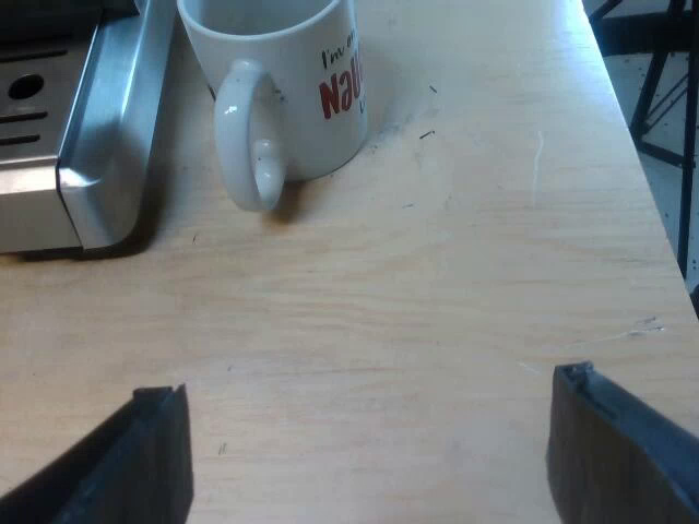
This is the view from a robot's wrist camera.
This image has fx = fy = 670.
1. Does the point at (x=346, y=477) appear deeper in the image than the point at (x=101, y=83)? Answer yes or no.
No
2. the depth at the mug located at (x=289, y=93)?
315 mm
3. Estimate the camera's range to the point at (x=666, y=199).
1251 mm
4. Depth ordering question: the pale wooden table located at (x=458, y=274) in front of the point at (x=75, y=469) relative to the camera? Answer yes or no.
No
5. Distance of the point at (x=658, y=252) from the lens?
318 mm
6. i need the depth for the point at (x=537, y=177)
351 mm
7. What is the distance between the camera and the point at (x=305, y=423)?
290 mm
